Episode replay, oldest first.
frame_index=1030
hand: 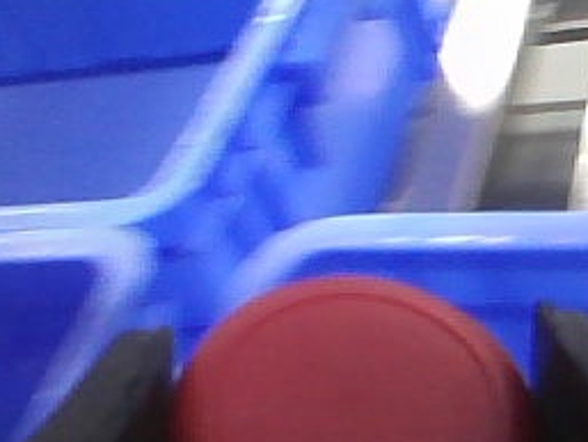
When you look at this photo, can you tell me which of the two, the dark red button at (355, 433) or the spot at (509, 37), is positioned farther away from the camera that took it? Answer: spot at (509, 37)
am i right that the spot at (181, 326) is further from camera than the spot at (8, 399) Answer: No
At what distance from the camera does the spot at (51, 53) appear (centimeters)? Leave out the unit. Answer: 84.7
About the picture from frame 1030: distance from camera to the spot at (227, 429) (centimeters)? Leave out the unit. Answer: 9.8
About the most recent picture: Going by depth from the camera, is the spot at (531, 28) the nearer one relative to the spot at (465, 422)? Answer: No
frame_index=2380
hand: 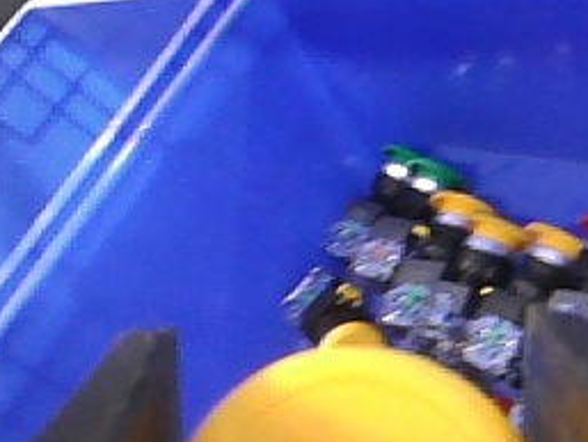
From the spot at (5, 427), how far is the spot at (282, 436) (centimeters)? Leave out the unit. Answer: 51.8
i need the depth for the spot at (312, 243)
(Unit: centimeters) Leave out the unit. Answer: 67.9
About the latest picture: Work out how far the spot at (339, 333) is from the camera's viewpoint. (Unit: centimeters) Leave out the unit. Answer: 59.9
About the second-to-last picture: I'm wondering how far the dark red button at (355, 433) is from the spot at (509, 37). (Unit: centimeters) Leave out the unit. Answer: 60.3
